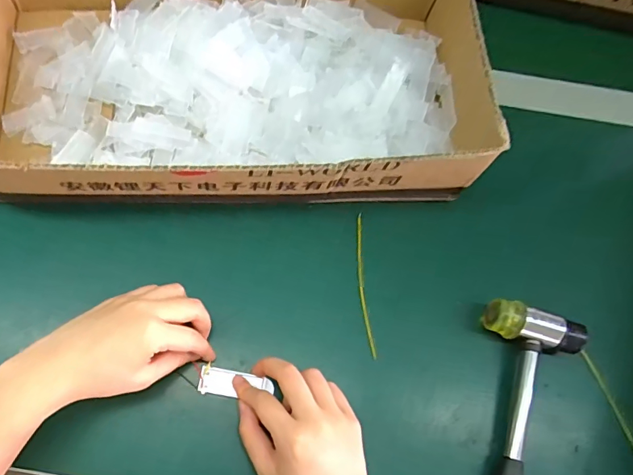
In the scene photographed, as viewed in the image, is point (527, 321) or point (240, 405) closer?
point (240, 405)

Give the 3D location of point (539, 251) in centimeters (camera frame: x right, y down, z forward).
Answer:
(18.8, 1.6, 43.1)

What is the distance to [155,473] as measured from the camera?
0.308m

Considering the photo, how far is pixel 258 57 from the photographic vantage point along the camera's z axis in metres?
0.419

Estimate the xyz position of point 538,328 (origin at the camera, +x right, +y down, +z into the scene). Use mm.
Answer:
(173, 76, 390)

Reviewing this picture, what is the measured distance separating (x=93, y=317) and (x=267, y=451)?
15.3 cm

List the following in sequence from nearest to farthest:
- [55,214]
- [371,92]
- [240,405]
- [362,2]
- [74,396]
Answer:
[74,396] < [240,405] < [55,214] < [371,92] < [362,2]

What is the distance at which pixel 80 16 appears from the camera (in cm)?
43.7

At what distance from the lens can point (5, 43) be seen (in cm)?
40.8

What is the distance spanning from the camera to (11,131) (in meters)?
0.384

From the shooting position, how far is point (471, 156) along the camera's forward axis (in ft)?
1.217

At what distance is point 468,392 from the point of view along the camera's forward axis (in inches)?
15.36

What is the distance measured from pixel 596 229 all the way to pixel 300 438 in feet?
1.055

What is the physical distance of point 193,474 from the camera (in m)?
0.311

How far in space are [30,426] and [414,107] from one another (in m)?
0.401

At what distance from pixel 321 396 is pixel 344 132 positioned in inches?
8.98

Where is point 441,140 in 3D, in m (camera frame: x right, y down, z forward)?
(0.105, -0.081, 0.440)

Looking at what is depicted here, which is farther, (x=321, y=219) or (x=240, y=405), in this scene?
(x=321, y=219)

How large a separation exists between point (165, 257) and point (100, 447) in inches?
6.69

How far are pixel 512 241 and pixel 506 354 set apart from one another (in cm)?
9.9

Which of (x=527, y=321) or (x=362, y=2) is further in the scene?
(x=362, y=2)

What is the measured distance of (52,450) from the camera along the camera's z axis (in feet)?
0.951

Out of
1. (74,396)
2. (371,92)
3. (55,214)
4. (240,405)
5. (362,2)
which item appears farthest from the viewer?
(362,2)
